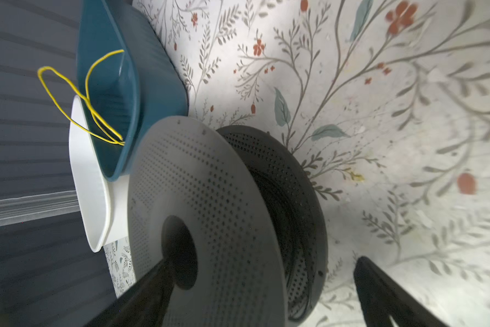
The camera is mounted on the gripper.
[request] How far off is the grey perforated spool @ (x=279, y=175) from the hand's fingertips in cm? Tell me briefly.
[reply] The grey perforated spool @ (x=279, y=175) is 8.0 centimeters away.
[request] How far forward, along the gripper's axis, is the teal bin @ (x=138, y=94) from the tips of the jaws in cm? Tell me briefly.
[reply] Estimated 12.6 centimeters.
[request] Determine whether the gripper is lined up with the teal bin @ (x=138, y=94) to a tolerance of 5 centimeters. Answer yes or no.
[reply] No
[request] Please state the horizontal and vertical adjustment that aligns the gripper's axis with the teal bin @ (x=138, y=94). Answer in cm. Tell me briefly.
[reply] It's 11.8 centimeters left and 6.3 centimeters up.
